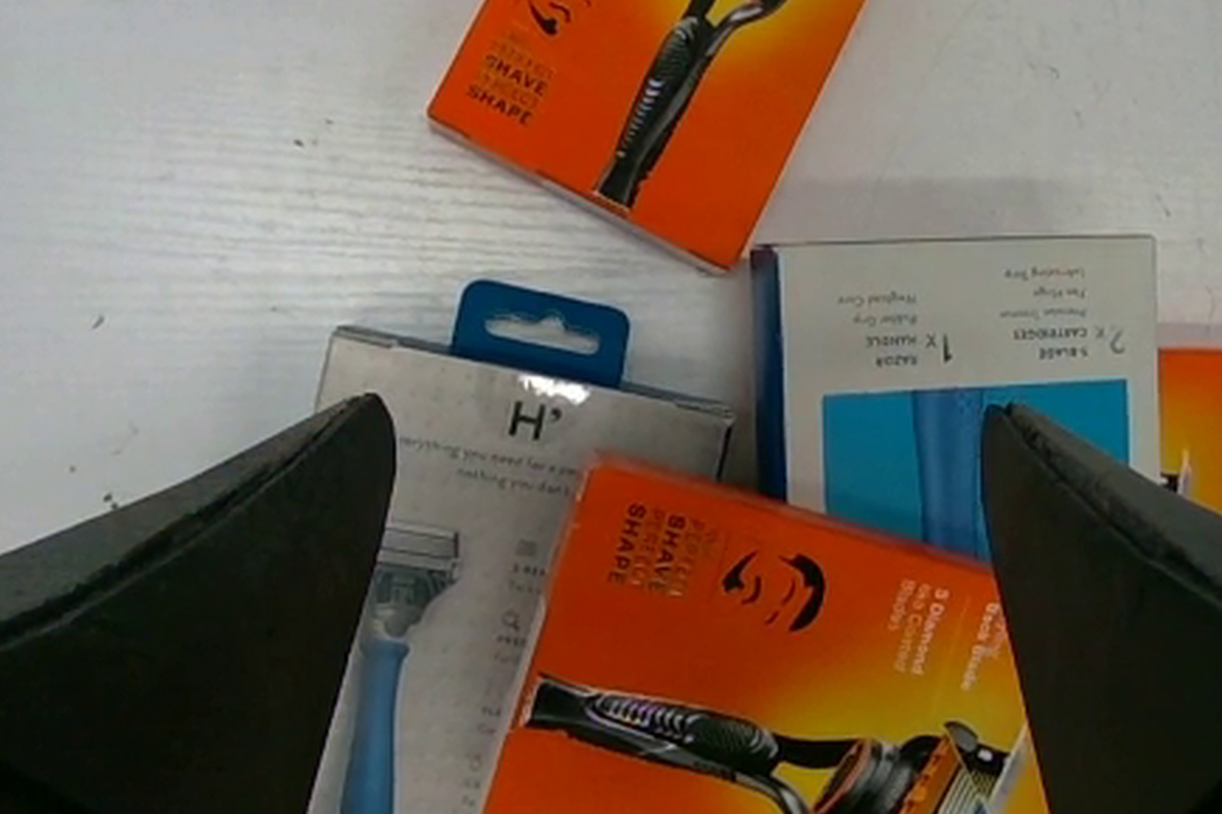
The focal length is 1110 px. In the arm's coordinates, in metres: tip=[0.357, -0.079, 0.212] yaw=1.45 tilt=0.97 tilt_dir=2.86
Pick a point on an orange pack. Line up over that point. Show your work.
Orange pack: at (667, 15)
Where the gripper would land: (589, 390)
Error right in the picture: about 0.021 m
Error up in the picture: about 0.109 m
Picture right, in the arm's axes = (cos(yaw), sin(yaw)) = (cos(1.45), sin(1.45)) = (0.121, 0.993)
Picture up, in the arm's axes = (-sin(yaw), cos(yaw)) = (-0.993, 0.121)
Move = error right * picture right + error up * picture up = 0.021 * (0.121, 0.993) + 0.109 * (-0.993, 0.121) = (-0.106, 0.034) m
Target = tip + move = (0.357, -0.079) + (-0.106, 0.034) = (0.251, -0.045) m
Length of the move = sqrt((-0.106)^2 + 0.034^2) = 0.111 m
Lined up before the move (within 0.02 m)? 0.111 >= 0.02, so no
